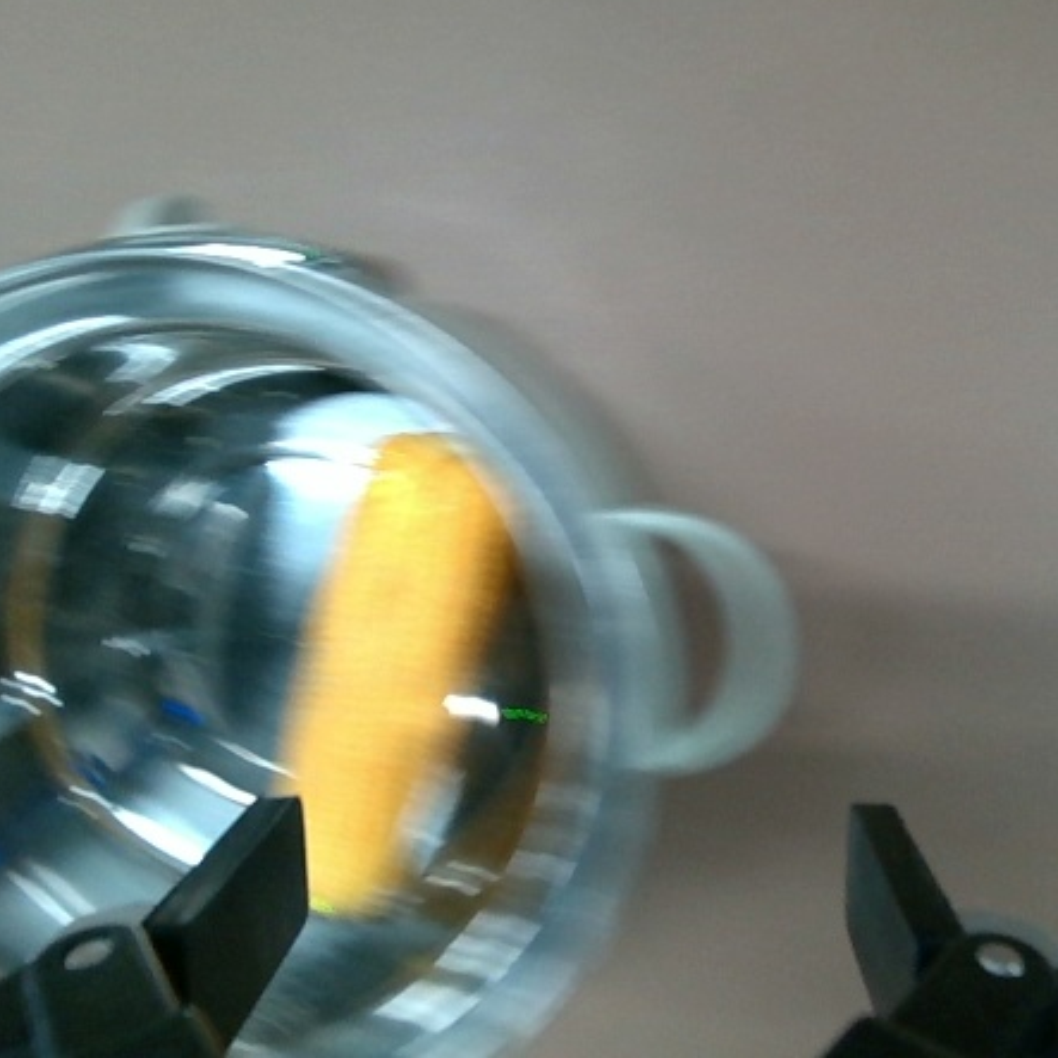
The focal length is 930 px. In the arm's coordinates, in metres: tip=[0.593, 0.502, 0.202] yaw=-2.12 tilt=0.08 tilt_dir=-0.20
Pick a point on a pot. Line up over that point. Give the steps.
Pot: pixel (591, 629)
Spot straight below the gripper: (608, 710)
Error right in the image ~ -0.004 m
Error up in the image ~ 0.021 m
Image right, in the arm's axes = (cos(yaw), sin(yaw)) = (cos(-2.12), sin(-2.12)) = (-0.522, -0.853)
Image up, in the arm's axes = (-sin(yaw), cos(yaw)) = (0.853, -0.522)
Move = error right * image right + error up * image up = -0.004 * (-0.522, -0.853) + 0.021 * (0.853, -0.522) = (0.020, -0.008) m
Target = tip + move = (0.593, 0.502) + (0.020, -0.008) = (0.613, 0.494) m
Distance to move = sqrt(0.020**2 + (-0.008)**2) = 0.022 m
Lined up before the move (within 0.02 m)? 0.022 >= 0.02, so no
